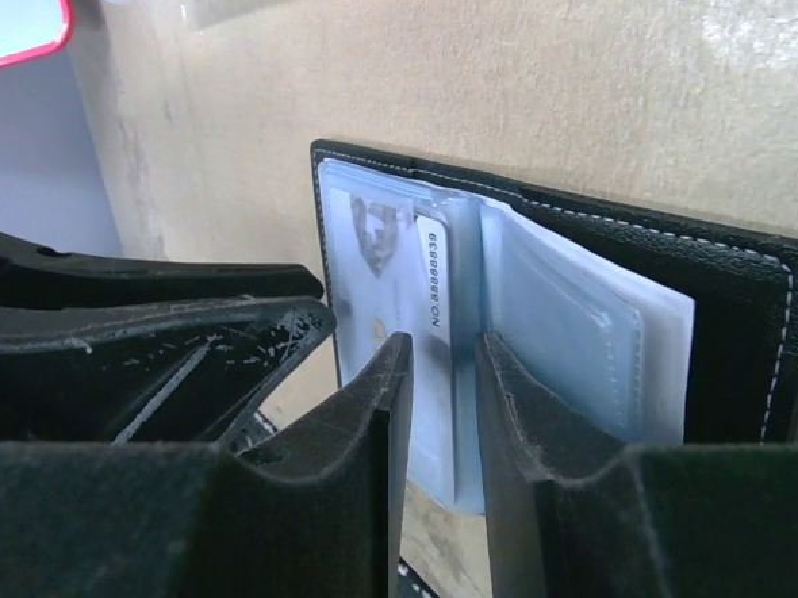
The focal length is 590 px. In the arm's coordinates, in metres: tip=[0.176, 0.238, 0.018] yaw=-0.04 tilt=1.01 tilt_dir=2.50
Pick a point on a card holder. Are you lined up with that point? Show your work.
Card holder: at (748, 273)
Spot straight below the gripper: (444, 343)
Error right in the image ≈ 0.067 m
Error up in the image ≈ 0.038 m
Image right, in the arm's axes = (cos(yaw), sin(yaw)) = (cos(-0.04), sin(-0.04)) = (0.999, -0.040)
Image up, in the arm's axes = (-sin(yaw), cos(yaw)) = (0.040, 0.999)
Move = error right × image right + error up × image up = 0.067 × (0.999, -0.040) + 0.038 × (0.040, 0.999) = (0.068, 0.035) m
Goal = tip + move = (0.176, 0.238) + (0.068, 0.035) = (0.244, 0.273) m
Distance to move = √(0.068² + 0.035²) = 0.076 m
Lined up (within 0.02 m)? 0.076 ≥ 0.02, so no
